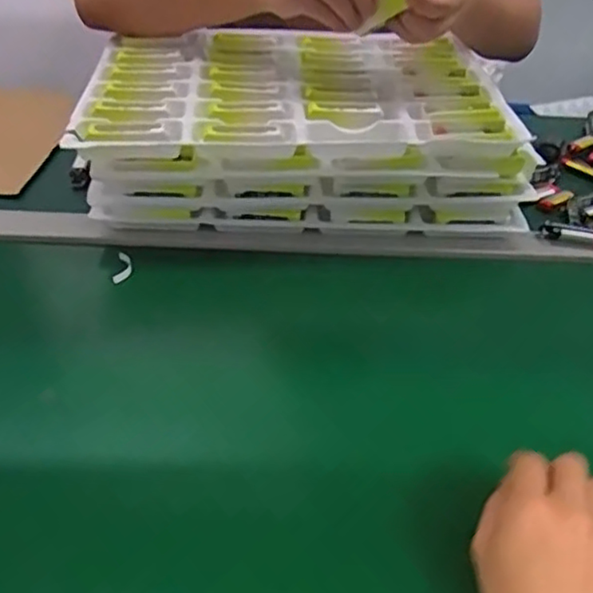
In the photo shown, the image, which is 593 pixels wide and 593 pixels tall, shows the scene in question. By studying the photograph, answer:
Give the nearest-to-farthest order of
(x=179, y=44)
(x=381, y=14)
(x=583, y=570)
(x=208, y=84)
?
(x=583, y=570) → (x=381, y=14) → (x=208, y=84) → (x=179, y=44)

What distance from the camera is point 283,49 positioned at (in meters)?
0.783

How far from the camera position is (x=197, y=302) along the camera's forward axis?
0.742m

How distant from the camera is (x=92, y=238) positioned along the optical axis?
2.234 ft

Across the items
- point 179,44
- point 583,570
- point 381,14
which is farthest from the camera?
point 179,44

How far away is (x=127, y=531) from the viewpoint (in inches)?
31.27

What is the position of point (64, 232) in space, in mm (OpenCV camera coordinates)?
(-242, -66, 673)

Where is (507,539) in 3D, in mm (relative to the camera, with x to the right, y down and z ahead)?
(123, 142, 372)

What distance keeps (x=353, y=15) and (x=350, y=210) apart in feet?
0.637

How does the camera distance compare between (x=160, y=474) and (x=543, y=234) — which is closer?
(x=543, y=234)

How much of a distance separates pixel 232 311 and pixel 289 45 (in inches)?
13.29

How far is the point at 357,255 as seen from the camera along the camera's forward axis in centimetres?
70.3

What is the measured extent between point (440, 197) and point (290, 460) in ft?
1.172

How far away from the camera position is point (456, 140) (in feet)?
2.072

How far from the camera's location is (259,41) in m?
0.785

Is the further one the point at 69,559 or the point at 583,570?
the point at 69,559

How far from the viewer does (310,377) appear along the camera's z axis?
2.494 ft

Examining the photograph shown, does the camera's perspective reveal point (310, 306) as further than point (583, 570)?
Yes

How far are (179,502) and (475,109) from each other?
1.878ft

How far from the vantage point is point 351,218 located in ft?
2.203

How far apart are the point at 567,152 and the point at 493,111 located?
18.8 cm

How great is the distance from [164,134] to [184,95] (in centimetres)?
9.4

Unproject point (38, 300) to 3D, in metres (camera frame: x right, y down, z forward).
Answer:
(-0.286, 0.004, 0.719)
